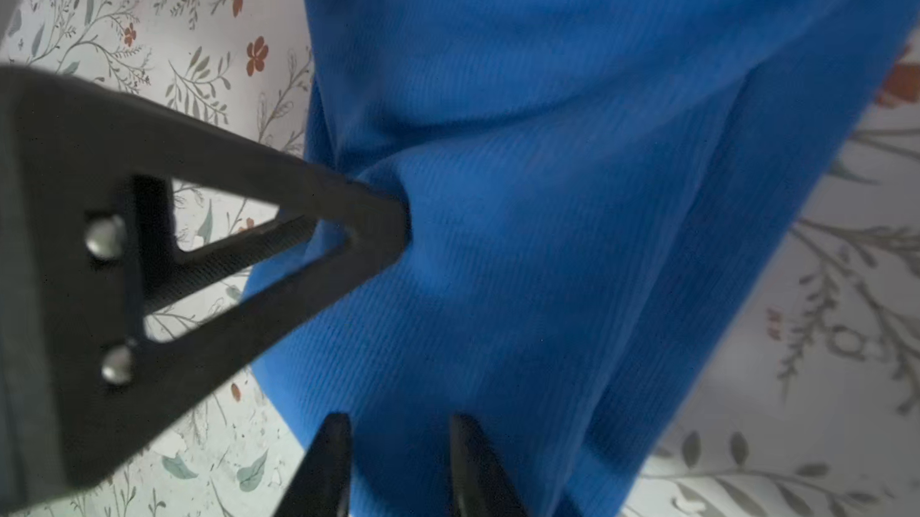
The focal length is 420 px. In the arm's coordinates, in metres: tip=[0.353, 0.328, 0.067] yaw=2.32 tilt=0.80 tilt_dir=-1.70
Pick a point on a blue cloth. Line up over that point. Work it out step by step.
Blue cloth: at (610, 23)
Going straight down, the gripper lands at: (428, 416)
Error right in the image ≈ 0.046 m
Error up in the image ≈ 0.087 m
Image right, in the arm's axes = (cos(yaw), sin(yaw)) = (cos(2.32), sin(2.32)) = (-0.681, 0.732)
Image up, in the arm's axes = (-sin(yaw), cos(yaw)) = (-0.732, -0.681)
Move = error right × image right + error up × image up = 0.046 × (-0.681, 0.732) + 0.087 × (-0.732, -0.681) = (-0.095, -0.026) m
Goal = tip + move = (0.353, 0.328) + (-0.095, -0.026) = (0.258, 0.302) m
Length of the move = √((-0.095)² + (-0.026)²) = 0.098 m
Lined up before moving (within 0.02 m)? 0.098 ≥ 0.02, so no
